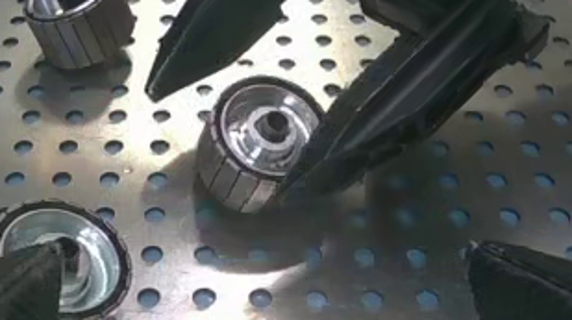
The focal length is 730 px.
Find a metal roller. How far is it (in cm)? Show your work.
Pixel: (263, 121)
Edge pixels: (215, 197), (286, 82)
Size in pixels = sqrt((286 - 215)^2 + (197 - 82)^2) = 135 px
Actual size: about 3.9 cm
Distance from the camera = focal length * actual size / size in pixels = 730 * 3.9 / 135 = 21.1 cm
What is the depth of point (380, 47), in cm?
27.3
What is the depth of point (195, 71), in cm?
22.3
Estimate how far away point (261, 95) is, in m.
0.210
